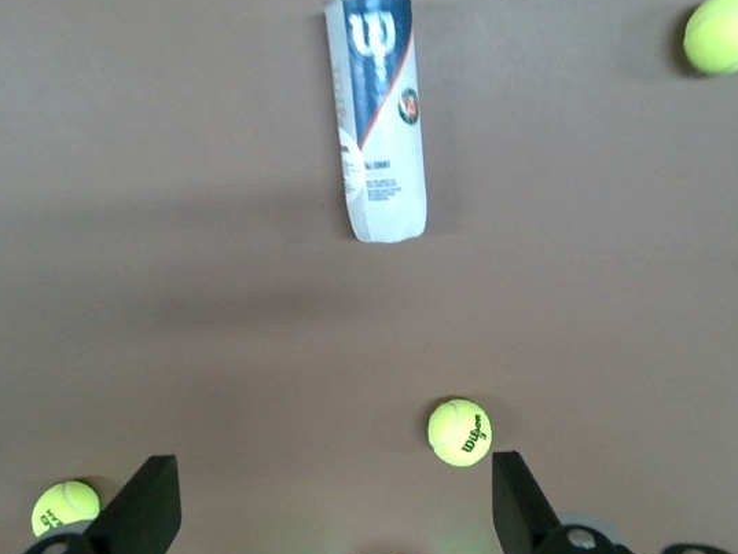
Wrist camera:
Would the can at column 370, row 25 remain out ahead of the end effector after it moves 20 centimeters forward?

yes

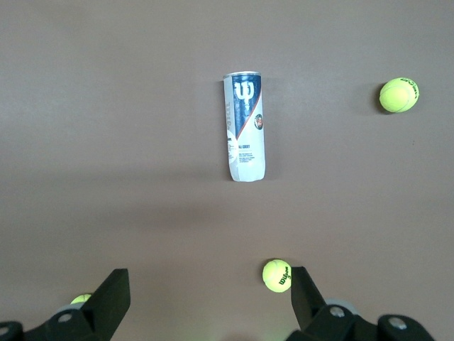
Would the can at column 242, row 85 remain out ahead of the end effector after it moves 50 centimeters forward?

no

